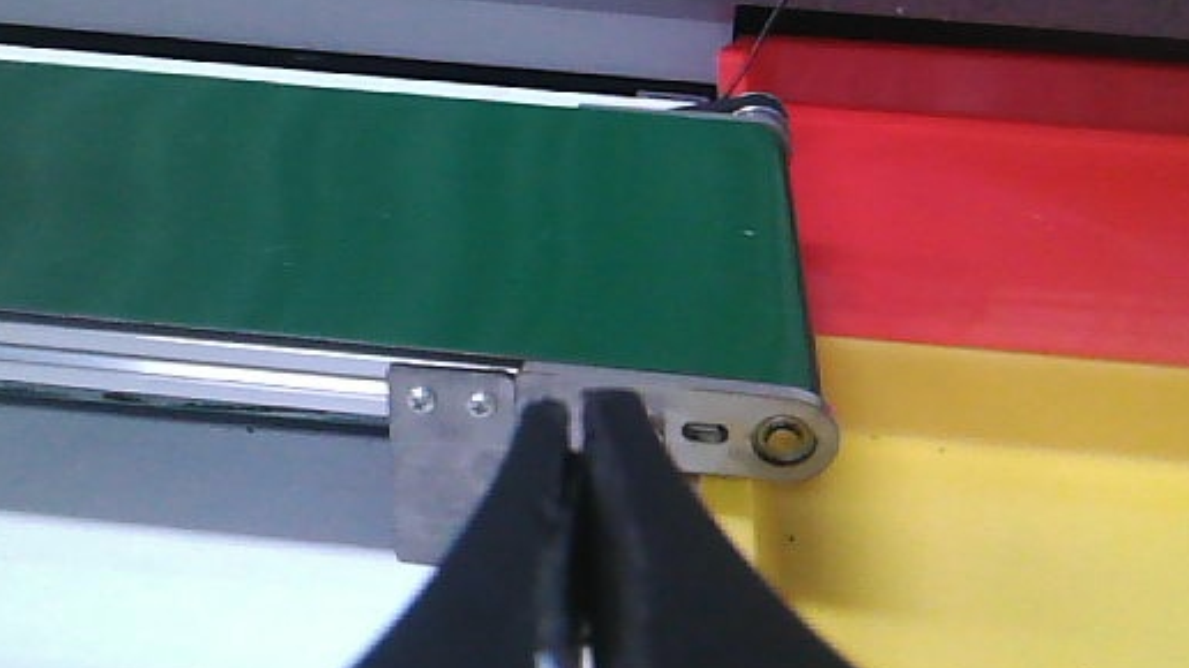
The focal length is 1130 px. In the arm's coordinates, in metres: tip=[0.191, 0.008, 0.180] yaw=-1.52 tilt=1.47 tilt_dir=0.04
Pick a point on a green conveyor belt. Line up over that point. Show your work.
Green conveyor belt: at (385, 219)
Spot straight below the gripper: below the image
Error right in the image ≈ -0.058 m
Error up in the image ≈ 0.215 m
Image right, in the arm's axes = (cos(yaw), sin(yaw)) = (cos(-1.52), sin(-1.52)) = (0.051, -0.999)
Image up, in the arm's axes = (-sin(yaw), cos(yaw)) = (0.999, 0.051)
Move = error right * image right + error up * image up = -0.058 * (0.051, -0.999) + 0.215 * (0.999, 0.051) = (0.212, 0.069) m
Target = tip + move = (0.191, 0.008) + (0.212, 0.069) = (0.403, 0.077) m
Length of the move = sqrt(0.212^2 + 0.069^2) = 0.223 m
Already lined up (within 0.02 m)? 0.223 >= 0.02, so no
